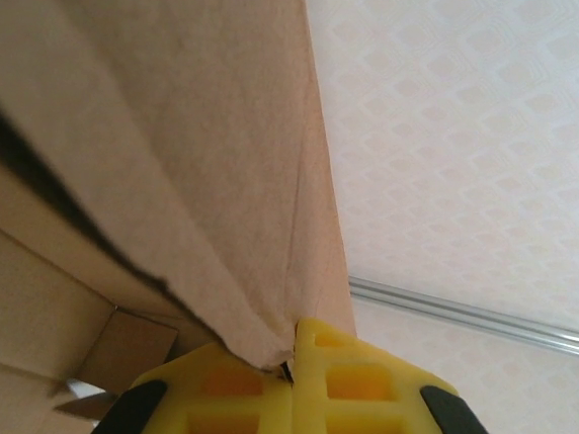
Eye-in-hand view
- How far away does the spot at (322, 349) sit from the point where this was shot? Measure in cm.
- That's 7.5 cm.
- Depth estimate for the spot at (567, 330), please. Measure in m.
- Close to 0.732 m.
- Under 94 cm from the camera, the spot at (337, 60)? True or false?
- True
